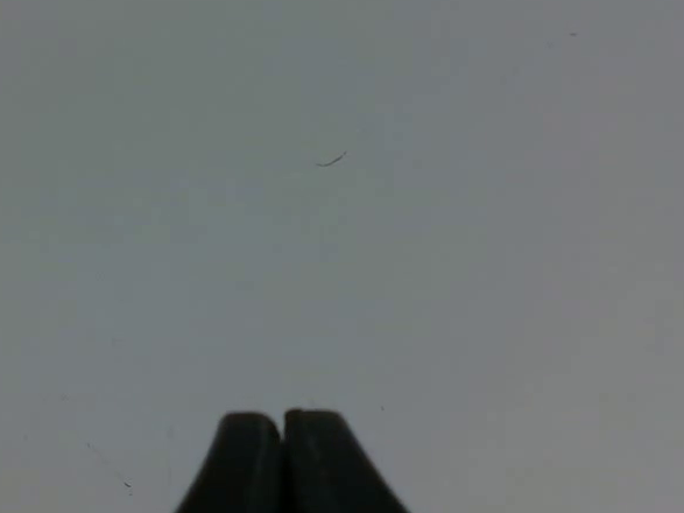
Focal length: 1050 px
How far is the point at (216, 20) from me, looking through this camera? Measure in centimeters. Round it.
50
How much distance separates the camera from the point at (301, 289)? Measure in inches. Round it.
20
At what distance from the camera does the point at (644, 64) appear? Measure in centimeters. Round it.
50
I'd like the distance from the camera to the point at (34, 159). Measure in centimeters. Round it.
51
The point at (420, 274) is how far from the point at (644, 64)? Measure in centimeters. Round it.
14
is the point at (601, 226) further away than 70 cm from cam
No
